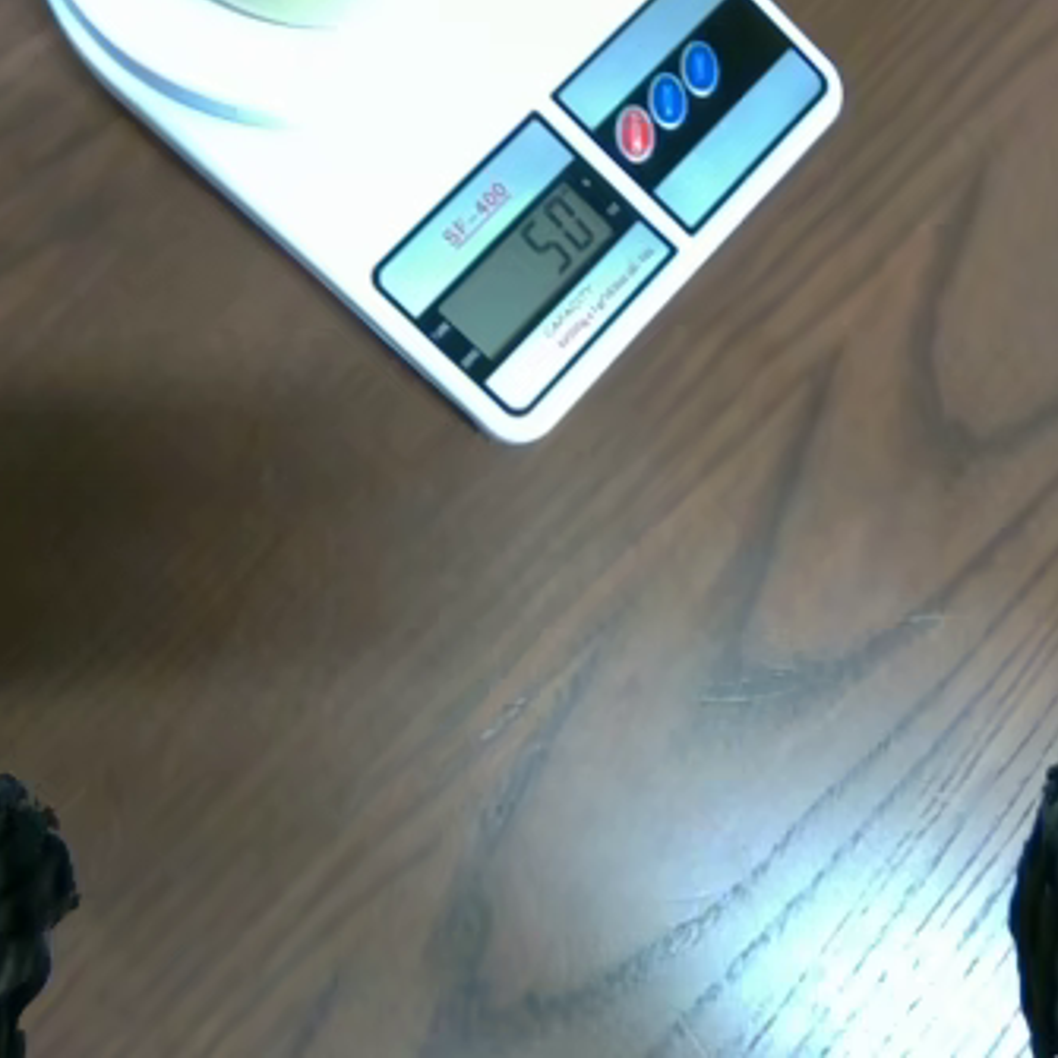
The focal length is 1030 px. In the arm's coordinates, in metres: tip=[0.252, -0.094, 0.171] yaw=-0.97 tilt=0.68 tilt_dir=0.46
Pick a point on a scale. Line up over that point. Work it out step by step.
Scale: at (500, 153)
Going straight down, the gripper lands at: (468, 762)
Offset right in the image: about 0.004 m
Offset up in the image: about 0.162 m
Image right, in the arm's axes = (cos(yaw), sin(yaw)) = (cos(-0.97), sin(-0.97)) = (0.565, -0.825)
Image up, in the arm's axes = (-sin(yaw), cos(yaw)) = (0.825, 0.565)
Move = offset right * image right + offset up * image up = 0.004 * (0.565, -0.825) + 0.162 * (0.825, 0.565) = (0.136, 0.088) m
Goal = tip + move = (0.252, -0.094) + (0.136, 0.088) = (0.388, -0.006) m
Length of the move = sqrt(0.136^2 + 0.088^2) = 0.162 m
Lined up already (within 0.02 m)? 0.162 >= 0.02, so no
